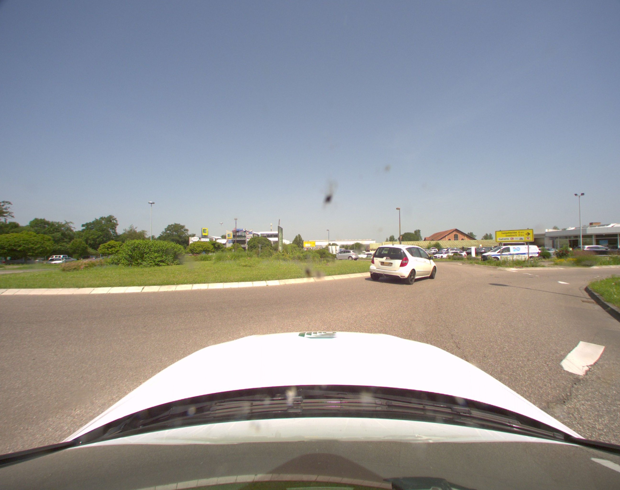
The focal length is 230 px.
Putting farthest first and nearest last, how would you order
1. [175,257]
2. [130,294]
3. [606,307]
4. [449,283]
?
[175,257] > [449,283] > [130,294] > [606,307]

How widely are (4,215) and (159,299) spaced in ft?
301

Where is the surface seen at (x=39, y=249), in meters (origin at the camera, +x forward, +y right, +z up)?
(35.67, -42.24, -0.92)

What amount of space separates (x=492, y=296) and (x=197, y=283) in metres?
9.61

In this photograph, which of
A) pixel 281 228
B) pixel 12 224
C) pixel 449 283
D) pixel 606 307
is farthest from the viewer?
pixel 12 224

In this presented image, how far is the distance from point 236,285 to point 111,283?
4.55 m

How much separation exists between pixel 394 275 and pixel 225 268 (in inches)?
334

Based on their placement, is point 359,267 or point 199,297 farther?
point 359,267

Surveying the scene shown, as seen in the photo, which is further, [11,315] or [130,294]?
[130,294]

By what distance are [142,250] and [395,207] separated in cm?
3259

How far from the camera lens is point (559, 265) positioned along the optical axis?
20.2 meters

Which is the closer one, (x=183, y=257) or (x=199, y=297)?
(x=199, y=297)

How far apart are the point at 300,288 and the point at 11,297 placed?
29.0 ft

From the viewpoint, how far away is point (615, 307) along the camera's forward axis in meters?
5.49

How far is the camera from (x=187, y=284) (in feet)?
26.7

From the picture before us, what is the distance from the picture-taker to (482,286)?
345 inches

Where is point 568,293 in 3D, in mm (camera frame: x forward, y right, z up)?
(7683, 8423, -1628)

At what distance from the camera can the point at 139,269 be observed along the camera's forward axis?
41.6ft

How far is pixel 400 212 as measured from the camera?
36749 mm

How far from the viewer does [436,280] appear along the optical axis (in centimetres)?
1037

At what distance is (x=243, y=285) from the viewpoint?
8.52m

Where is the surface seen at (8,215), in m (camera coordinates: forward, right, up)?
(59.65, -78.63, 7.02)

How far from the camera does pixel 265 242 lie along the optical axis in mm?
57037
